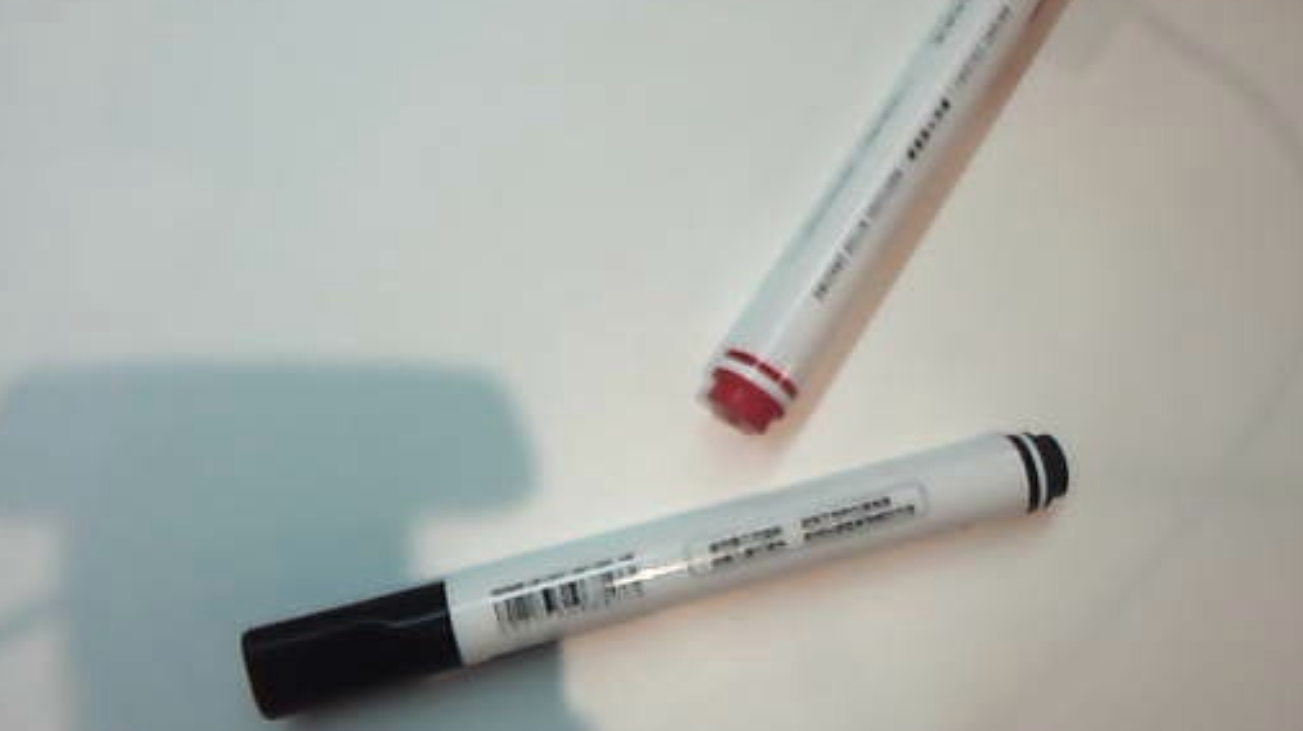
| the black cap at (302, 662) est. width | 13 millimeters |
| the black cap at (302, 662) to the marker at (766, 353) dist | 90 millimeters |
